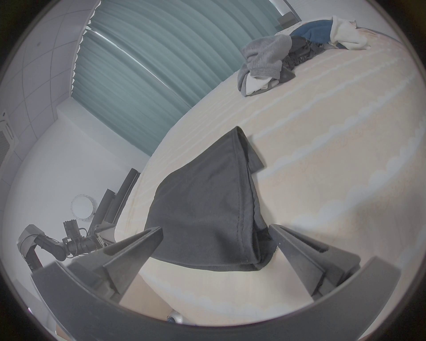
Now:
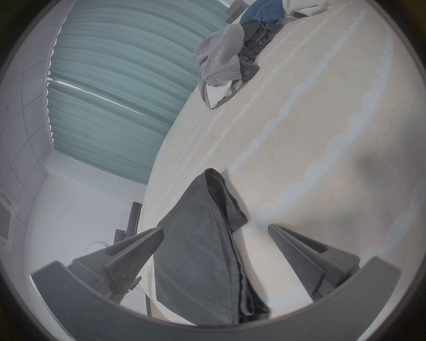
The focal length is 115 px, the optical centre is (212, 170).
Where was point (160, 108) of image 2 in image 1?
[187, 86]
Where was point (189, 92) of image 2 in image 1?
[219, 80]
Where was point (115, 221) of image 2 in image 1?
[108, 181]
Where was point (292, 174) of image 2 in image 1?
[303, 140]
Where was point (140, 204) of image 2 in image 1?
[138, 173]
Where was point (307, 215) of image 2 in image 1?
[311, 163]
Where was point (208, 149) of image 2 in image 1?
[237, 123]
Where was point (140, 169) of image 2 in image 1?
[148, 138]
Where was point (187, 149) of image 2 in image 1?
[212, 123]
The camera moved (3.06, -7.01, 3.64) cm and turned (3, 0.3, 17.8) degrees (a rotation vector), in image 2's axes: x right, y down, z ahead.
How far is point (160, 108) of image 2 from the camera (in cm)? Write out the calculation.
Same point in image 1: (187, 86)
Lens distortion: too large to triangulate
Estimated depth ≈ 133.9 cm
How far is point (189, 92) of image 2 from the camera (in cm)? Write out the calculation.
Same point in image 1: (219, 80)
Lens distortion: too large to triangulate
Estimated depth ≈ 125.1 cm
